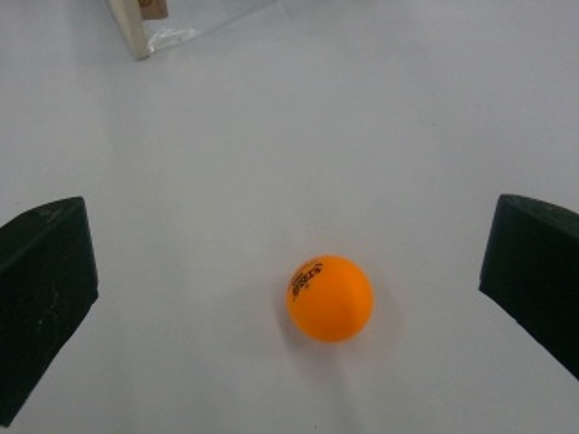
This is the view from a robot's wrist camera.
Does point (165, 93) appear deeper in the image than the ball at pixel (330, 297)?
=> Yes
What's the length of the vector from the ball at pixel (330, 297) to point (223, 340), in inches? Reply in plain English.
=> The estimated distance from point (223, 340) to the ball at pixel (330, 297) is 2.5 inches.
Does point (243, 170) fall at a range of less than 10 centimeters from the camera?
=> No
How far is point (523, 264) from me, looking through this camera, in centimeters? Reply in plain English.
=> The estimated depth of point (523, 264) from the camera is 8.1 centimeters.
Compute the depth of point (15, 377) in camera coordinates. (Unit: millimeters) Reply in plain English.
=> Relative to the camera, point (15, 377) sits at a depth of 58 millimeters.
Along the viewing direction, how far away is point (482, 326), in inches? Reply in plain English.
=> The z-distance from the camera to point (482, 326) is 8.0 inches.
